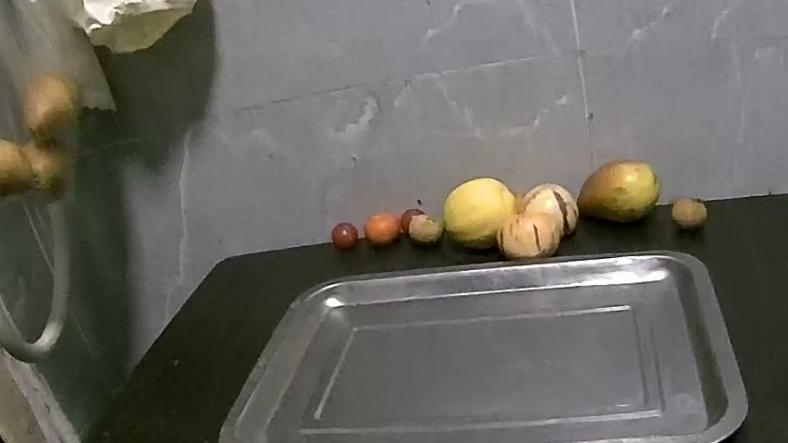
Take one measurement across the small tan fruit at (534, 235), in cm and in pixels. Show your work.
Actual size: about 4.6 cm
Endpoints: (498, 235), (561, 235)
Size in the image = 561 - 498 = 63 px
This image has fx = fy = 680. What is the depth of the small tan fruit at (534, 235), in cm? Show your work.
Depth = focal length * actual size / size in the image = 680 * 4.6 / 63 = 49.7 cm
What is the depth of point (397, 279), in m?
0.50
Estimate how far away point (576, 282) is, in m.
0.48
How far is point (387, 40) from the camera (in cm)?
52.0
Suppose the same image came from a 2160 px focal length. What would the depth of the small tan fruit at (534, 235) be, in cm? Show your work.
Depth = focal length * actual size / size in the image = 2160 * 4.6 / 63 = 157.7 cm
